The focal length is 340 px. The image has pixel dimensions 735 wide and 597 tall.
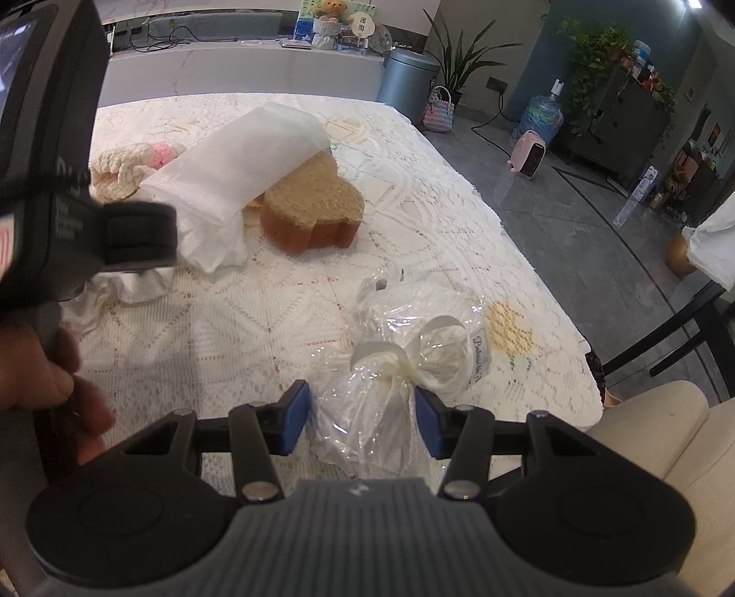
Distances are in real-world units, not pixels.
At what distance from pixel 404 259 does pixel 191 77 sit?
5.054 ft

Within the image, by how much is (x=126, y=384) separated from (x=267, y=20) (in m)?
1.829

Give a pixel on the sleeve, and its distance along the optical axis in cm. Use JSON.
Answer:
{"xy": [244, 156], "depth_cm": 22.0}

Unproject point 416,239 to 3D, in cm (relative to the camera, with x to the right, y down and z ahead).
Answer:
(4.4, -5.8, 28.3)

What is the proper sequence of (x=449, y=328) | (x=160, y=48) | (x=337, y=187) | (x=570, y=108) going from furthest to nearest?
(x=570, y=108) → (x=160, y=48) → (x=337, y=187) → (x=449, y=328)

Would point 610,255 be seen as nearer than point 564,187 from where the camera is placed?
Yes

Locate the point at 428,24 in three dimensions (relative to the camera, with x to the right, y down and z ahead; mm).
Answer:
(349, -1547, 1366)

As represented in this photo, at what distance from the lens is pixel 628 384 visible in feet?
2.707

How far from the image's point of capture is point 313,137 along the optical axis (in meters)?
0.252

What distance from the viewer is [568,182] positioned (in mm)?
1777

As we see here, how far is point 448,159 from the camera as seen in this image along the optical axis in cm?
137.4

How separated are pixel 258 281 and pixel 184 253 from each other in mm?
52

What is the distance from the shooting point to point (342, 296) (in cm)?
22.5

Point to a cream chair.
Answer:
(653, 436)

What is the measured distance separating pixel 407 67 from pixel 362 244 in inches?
54.79

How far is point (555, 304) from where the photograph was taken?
281 mm

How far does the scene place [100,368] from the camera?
150mm

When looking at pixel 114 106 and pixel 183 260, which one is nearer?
pixel 183 260

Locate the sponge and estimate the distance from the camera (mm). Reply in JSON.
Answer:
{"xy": [313, 211], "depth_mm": 219}

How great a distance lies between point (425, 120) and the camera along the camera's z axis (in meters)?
1.500
